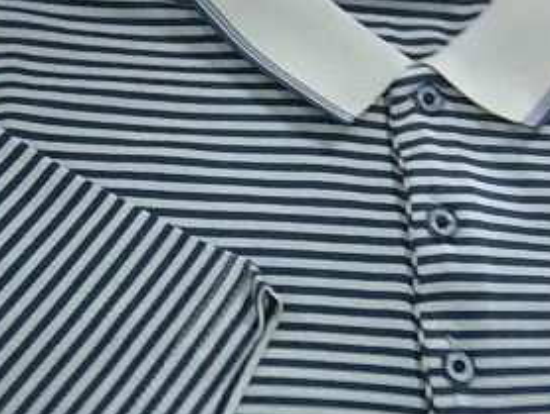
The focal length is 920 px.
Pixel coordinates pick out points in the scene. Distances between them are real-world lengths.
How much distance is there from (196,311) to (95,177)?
2.33 inches

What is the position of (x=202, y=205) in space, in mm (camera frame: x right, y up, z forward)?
(-25, 1, 319)

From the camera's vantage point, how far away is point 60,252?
0.298 metres

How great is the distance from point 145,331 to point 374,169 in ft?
0.342

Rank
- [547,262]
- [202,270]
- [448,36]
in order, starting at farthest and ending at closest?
[448,36] → [547,262] → [202,270]

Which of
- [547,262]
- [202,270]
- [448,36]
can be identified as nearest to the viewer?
[202,270]

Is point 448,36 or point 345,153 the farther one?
point 448,36

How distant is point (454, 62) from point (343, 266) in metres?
0.098

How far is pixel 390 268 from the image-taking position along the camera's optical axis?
0.322 metres

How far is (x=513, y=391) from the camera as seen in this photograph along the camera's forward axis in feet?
1.030

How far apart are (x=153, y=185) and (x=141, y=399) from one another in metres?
0.075

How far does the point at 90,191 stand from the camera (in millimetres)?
312

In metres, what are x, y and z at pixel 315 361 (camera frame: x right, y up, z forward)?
(0.013, -0.051, 0.305)

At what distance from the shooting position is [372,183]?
33.5 centimetres

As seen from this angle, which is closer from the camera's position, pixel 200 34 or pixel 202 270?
pixel 202 270

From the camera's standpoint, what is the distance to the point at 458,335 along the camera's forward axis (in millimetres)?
316

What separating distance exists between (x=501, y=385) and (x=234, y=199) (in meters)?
0.111

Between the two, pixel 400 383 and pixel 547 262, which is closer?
pixel 400 383

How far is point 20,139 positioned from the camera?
0.312 m

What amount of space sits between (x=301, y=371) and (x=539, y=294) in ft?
0.301

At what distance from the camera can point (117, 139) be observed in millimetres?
322

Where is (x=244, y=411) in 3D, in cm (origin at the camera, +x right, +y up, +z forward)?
(-1.0, -6.6, 29.2)

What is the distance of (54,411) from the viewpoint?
0.278m
